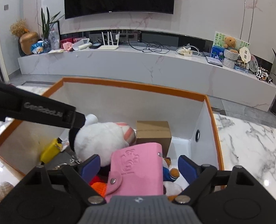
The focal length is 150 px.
Query: What distance is the surface at (x=162, y=119) from the camera at?
Result: The surface at (x=162, y=119) is at a depth of 28.2 cm.
Query: Which is at less depth: the surface at (x=235, y=49) or the surface at (x=232, y=122)?
Result: Out of the surface at (x=235, y=49) and the surface at (x=232, y=122), closest to the camera is the surface at (x=232, y=122).
Query: What's the distance from my viewpoint to the surface at (x=113, y=88)?
Result: Looking through the camera, the surface at (x=113, y=88) is about 27.0 cm away.
Query: how far behind the surface at (x=221, y=164), depth-wise, is the surface at (x=57, y=143)?
Result: Measured from the camera, the surface at (x=57, y=143) sits behind the surface at (x=221, y=164) by 12.6 cm.
Query: distance from the surface at (x=55, y=175) to the surface at (x=232, y=122)?
Result: The straight-line distance between the surface at (x=55, y=175) and the surface at (x=232, y=122) is 44.7 cm.
Query: Does the surface at (x=55, y=175) fall at a range of less than 10 cm from the camera? Reply YES or NO.
Result: YES.
Query: How distant is the surface at (x=235, y=49) from the surface at (x=221, y=164)?
Result: The distance of the surface at (x=221, y=164) from the surface at (x=235, y=49) is about 159.9 cm.
Query: Between the surface at (x=162, y=119) and the surface at (x=113, y=88), what's the distance?
Result: The surface at (x=162, y=119) and the surface at (x=113, y=88) are 11.0 cm apart.
